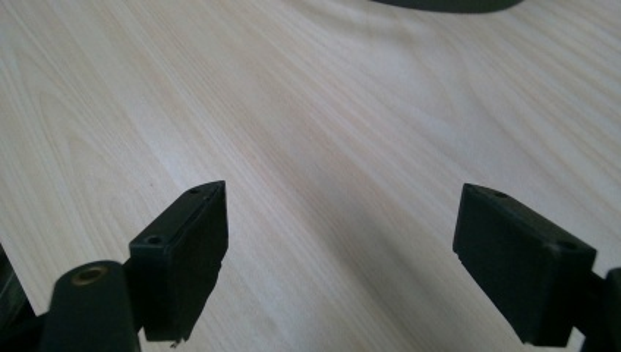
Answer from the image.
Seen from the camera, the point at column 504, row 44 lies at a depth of 0.16 m.
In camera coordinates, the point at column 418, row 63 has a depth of 0.17 m.
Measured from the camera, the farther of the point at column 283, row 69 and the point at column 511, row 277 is the point at column 283, row 69.
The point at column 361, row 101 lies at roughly 0.17 m from the camera.
